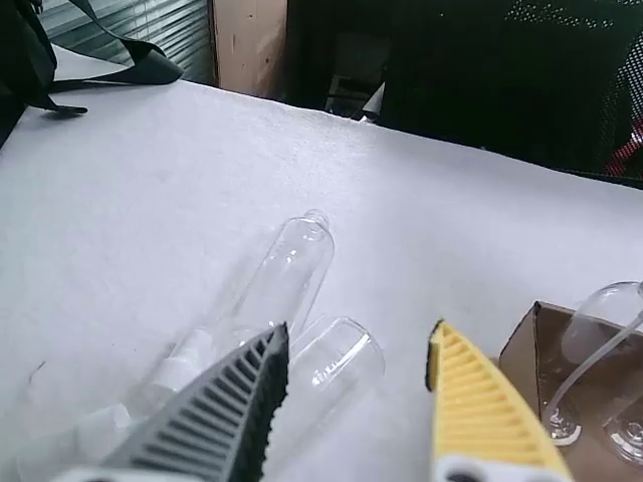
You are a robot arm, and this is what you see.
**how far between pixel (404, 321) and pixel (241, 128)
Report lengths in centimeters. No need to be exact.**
25cm.

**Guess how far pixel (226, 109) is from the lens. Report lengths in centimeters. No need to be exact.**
45cm.

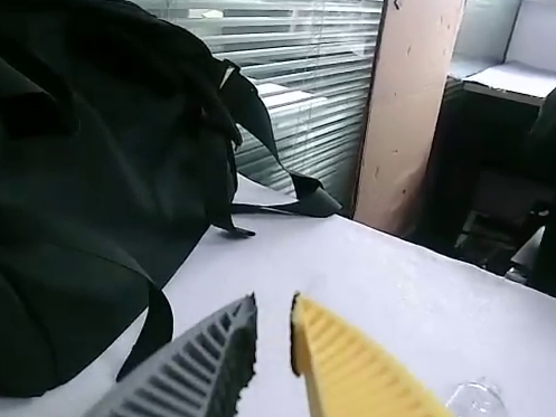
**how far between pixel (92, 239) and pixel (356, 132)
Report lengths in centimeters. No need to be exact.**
78cm.

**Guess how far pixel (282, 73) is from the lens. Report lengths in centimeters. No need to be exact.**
79cm.

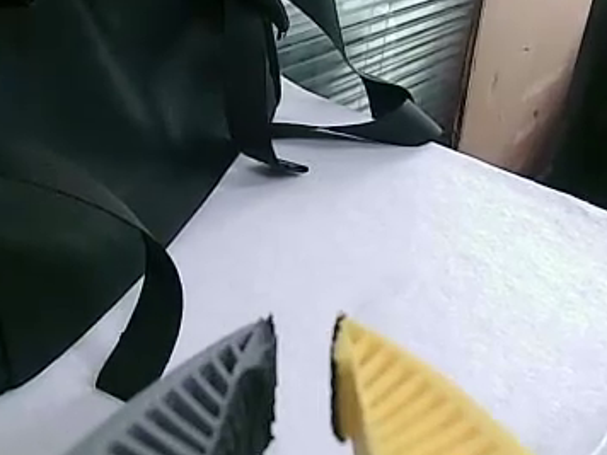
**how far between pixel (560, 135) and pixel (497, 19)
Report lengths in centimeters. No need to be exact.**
51cm.

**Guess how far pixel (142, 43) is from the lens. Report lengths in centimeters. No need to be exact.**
44cm.

